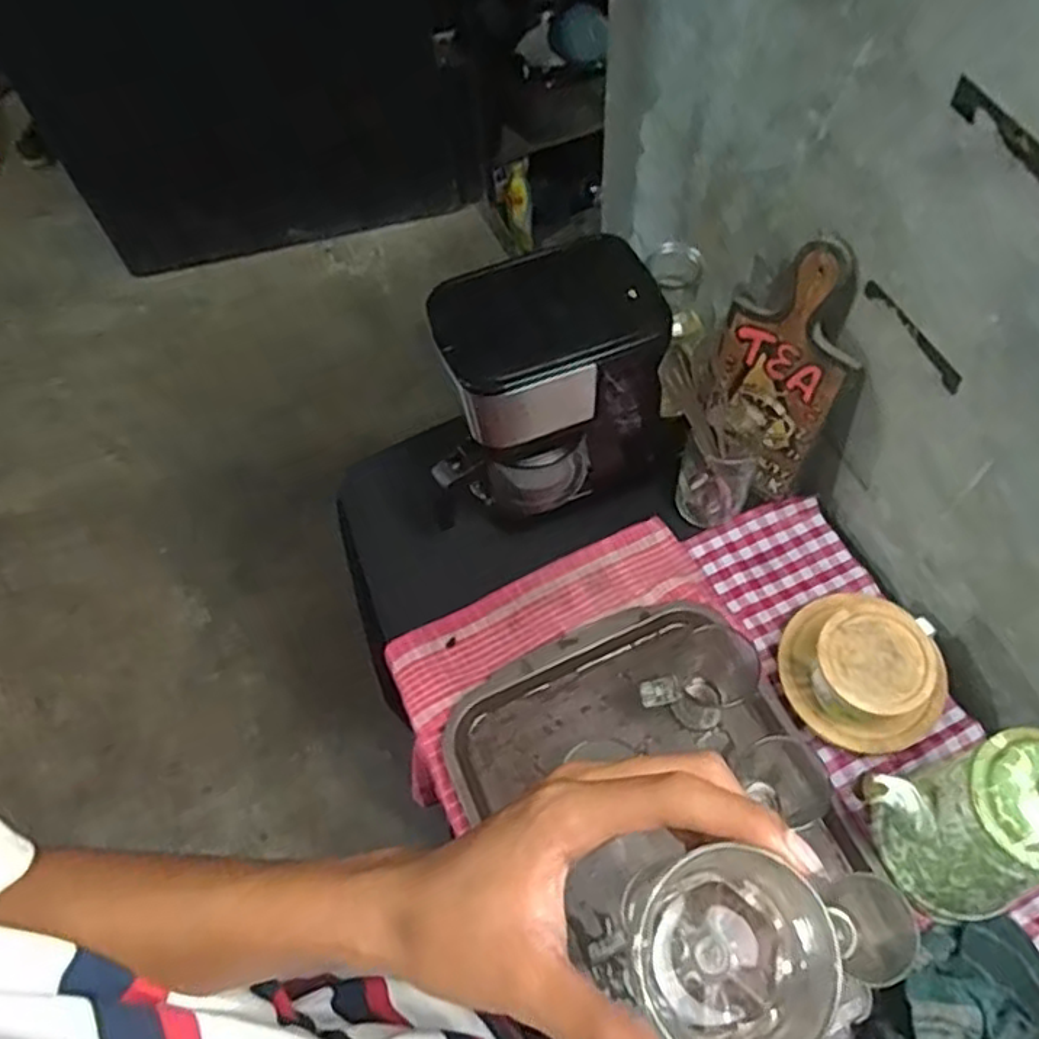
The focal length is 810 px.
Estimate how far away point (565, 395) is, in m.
0.744
